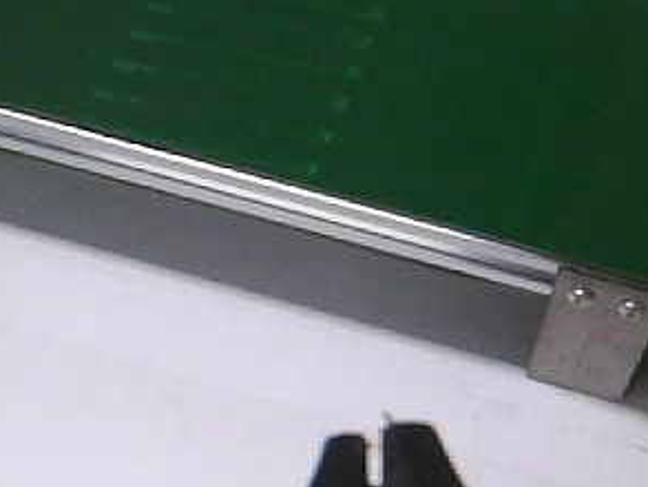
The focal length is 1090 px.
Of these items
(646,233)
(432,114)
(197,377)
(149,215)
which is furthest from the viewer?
(149,215)

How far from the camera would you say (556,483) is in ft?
1.182

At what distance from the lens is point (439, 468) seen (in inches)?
4.06

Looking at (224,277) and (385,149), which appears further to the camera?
(224,277)

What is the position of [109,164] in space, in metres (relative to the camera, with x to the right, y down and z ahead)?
(-0.070, -0.026, 0.358)

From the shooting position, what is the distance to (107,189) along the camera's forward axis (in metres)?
0.428

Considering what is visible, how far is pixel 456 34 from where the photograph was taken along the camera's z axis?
37.8 cm

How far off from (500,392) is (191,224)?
133 millimetres

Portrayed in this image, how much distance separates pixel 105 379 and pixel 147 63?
110 mm

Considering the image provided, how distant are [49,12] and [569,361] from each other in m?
0.215

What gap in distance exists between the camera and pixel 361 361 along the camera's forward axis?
0.386m

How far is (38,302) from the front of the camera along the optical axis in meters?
0.399

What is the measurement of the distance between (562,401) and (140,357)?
14.8 cm

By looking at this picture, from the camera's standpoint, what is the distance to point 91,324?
0.394 meters

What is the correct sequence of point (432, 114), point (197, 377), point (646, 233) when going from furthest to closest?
point (197, 377) → point (432, 114) → point (646, 233)

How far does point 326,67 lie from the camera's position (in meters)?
0.369

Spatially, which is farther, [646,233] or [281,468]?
[281,468]

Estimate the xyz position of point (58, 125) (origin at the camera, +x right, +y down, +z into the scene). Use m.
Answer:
(-0.085, -0.038, 0.354)

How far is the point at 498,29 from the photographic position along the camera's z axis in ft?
1.245

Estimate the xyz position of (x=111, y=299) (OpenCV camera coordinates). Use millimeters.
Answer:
(-77, 20, 400)

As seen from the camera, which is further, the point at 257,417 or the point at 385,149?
the point at 257,417

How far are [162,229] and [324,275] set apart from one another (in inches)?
2.55

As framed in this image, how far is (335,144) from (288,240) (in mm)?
74
